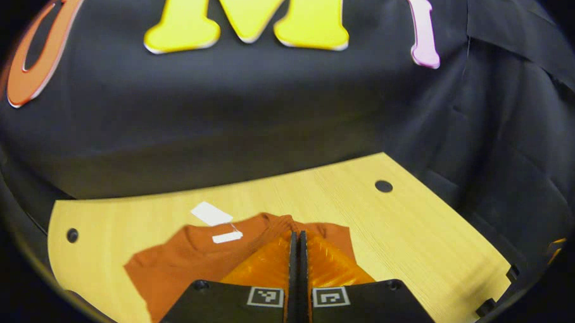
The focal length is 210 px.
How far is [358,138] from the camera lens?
19.68 inches

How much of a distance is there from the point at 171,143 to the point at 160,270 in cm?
25.8

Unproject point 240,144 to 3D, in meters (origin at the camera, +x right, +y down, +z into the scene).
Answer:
(-0.093, -0.037, 0.387)

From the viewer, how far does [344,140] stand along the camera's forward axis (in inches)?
19.12

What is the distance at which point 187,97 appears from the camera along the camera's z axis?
0.281 m

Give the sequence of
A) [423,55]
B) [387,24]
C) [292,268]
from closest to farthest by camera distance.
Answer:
1. [292,268]
2. [387,24]
3. [423,55]

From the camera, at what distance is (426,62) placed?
40.7 cm

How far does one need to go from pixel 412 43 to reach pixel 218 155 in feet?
1.818

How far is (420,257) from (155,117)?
55.8 cm

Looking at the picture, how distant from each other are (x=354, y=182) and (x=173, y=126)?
44.3cm

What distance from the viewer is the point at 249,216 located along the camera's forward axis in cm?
39.1

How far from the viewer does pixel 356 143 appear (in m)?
0.507

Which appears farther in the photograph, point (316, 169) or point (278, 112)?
point (316, 169)

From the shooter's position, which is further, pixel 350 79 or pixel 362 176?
pixel 362 176

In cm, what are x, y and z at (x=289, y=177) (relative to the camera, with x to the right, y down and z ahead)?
(0.4, 4.7, 50.7)

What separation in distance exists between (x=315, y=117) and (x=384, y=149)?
1.001 ft

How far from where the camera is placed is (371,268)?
28.4 centimetres

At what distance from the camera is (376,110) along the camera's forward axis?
458 mm

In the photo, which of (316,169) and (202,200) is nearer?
(202,200)

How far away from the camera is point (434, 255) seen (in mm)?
285

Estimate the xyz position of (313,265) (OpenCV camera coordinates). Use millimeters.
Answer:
(13, 64, 94)

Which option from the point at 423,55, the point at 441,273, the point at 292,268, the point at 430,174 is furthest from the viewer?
the point at 430,174

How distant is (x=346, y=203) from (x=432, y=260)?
9.87 inches
